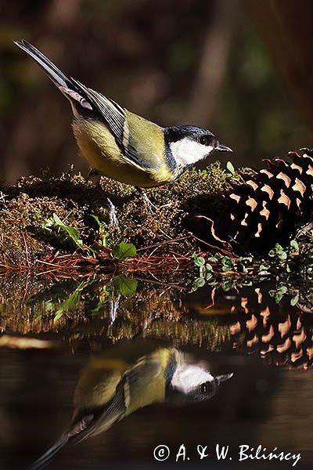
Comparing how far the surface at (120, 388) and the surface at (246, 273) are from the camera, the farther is the surface at (246, 273).
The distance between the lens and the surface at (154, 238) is 559 millimetres.
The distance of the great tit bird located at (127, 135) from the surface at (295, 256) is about 115 millimetres.
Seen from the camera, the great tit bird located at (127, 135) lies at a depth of 581 millimetres.
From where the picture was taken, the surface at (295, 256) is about 528 millimetres away.
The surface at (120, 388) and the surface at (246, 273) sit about 171 millimetres from each other.
